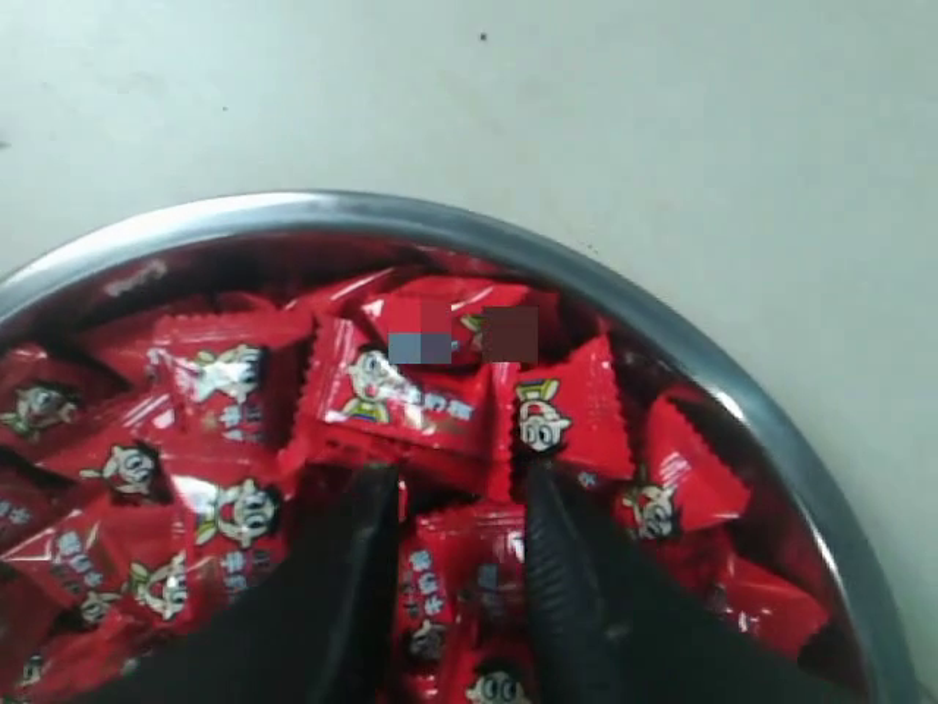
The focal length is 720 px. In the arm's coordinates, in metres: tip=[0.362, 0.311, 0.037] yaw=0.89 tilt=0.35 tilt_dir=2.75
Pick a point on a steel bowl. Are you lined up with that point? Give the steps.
Steel bowl: pixel (266, 238)
Where the gripper would land: (474, 478)
Error right in the image ≈ -0.042 m
Error up in the image ≈ 0.047 m
Image right, in the arm's axes = (cos(yaw), sin(yaw)) = (cos(0.89), sin(0.89)) = (0.629, 0.777)
Image up, in the arm's axes = (-sin(yaw), cos(yaw)) = (-0.777, 0.629)
Move = error right * image right + error up * image up = -0.042 * (0.629, 0.777) + 0.047 * (-0.777, 0.629) = (-0.063, -0.003) m
New position = tip + move = (0.362, 0.311) + (-0.063, -0.003) = (0.299, 0.308) m
Distance to move = sqrt((-0.063)^2 + (-0.003)^2) = 0.063 m
Lined up (within 0.02 m)? 0.063 >= 0.02, so no
